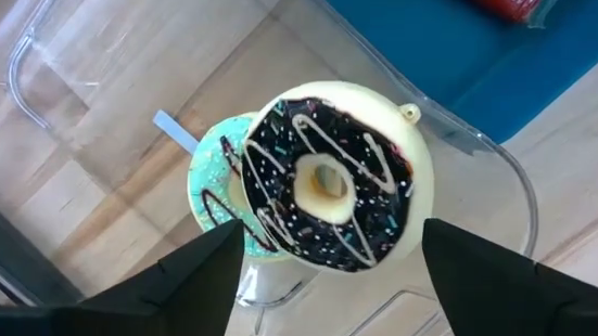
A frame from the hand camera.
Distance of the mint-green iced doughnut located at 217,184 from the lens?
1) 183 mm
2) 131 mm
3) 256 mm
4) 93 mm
1) 183 mm
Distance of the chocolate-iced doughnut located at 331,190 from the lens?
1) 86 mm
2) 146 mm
2) 146 mm
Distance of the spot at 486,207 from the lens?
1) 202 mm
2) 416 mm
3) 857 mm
1) 202 mm
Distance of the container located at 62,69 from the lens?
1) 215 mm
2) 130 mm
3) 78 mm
1) 215 mm
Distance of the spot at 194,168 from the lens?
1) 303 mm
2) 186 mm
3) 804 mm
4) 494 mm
2) 186 mm
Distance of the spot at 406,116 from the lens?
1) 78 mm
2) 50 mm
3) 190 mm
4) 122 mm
4) 122 mm
